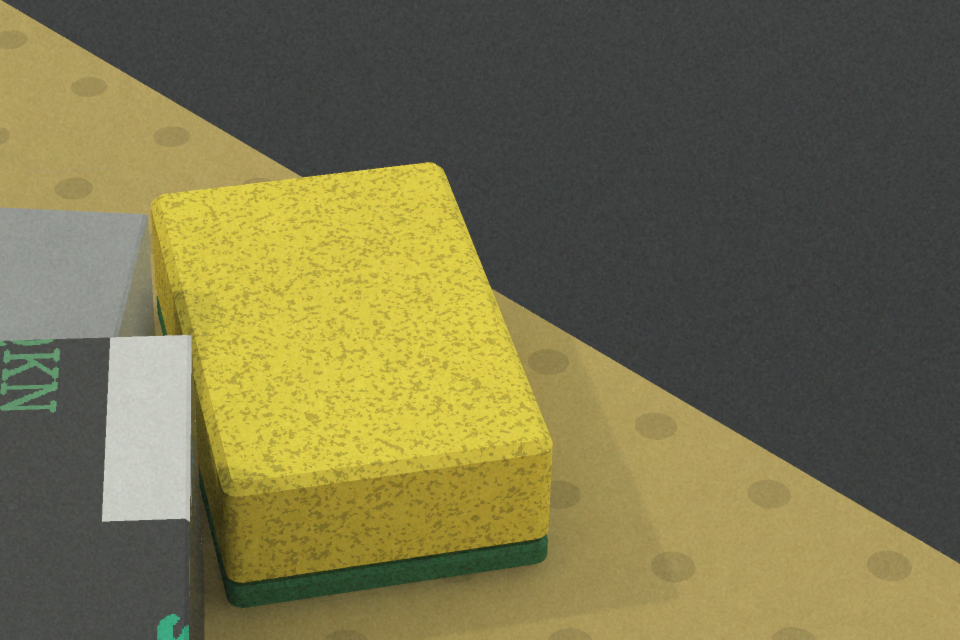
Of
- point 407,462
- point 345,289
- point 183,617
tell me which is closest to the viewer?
point 183,617

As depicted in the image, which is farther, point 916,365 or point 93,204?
point 916,365

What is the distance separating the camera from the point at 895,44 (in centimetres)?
247.6

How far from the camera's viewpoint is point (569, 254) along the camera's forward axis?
221.7 centimetres

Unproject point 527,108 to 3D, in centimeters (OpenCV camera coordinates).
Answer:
(4.1, -18.3, 238.2)

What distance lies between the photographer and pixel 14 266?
56.2 centimetres

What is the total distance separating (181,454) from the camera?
497 mm

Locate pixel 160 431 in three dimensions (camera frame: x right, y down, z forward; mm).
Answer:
(-58, 20, 502)

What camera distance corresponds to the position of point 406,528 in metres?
0.554

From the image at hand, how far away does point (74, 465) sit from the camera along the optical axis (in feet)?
1.620

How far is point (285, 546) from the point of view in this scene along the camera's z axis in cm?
54.9

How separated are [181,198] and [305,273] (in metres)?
0.039

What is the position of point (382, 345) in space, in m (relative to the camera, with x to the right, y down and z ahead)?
(-0.020, 0.005, 0.573)

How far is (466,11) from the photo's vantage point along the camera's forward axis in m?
2.504

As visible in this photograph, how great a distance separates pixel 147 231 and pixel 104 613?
0.133 meters

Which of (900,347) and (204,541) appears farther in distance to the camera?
(900,347)

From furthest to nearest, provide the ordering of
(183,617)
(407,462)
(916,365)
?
(916,365) → (407,462) → (183,617)

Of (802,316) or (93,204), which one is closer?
(93,204)

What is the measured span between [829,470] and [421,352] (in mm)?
1472

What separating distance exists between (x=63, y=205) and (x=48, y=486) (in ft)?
0.615

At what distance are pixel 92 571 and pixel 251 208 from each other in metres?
0.155

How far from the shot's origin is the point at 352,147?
232.9cm
